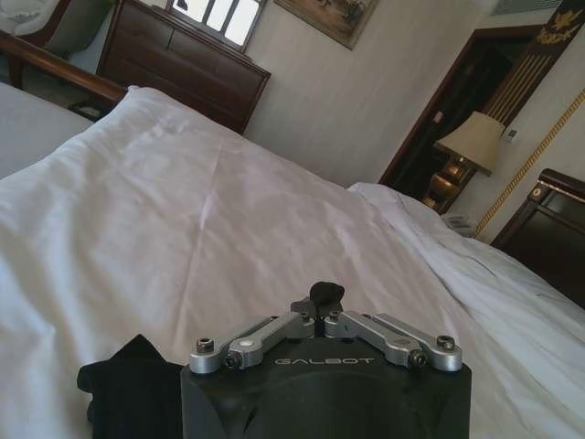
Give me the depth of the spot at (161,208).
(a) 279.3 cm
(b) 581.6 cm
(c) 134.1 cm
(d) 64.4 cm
(d) 64.4 cm

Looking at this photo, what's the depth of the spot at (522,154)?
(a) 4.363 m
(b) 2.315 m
(b) 2.315 m

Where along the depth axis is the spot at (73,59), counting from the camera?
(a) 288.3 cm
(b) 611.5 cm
(a) 288.3 cm

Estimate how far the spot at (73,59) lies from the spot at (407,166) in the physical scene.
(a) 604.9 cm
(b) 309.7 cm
(b) 309.7 cm

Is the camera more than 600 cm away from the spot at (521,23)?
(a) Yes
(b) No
(b) No

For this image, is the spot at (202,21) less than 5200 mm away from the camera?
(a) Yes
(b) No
(a) Yes

